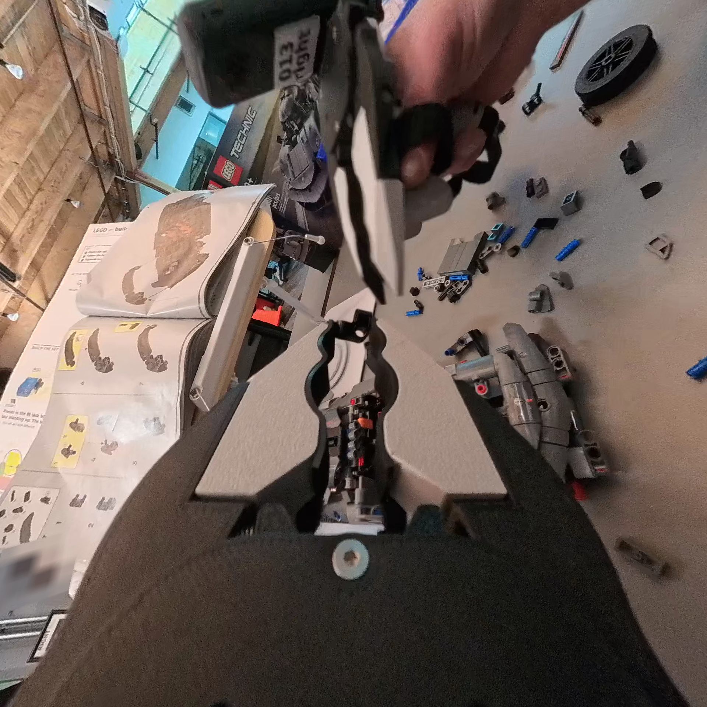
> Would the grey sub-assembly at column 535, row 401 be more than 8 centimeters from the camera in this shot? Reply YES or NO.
YES.
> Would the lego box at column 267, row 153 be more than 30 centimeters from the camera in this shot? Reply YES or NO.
YES.
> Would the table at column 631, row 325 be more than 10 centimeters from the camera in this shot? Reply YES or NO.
YES.
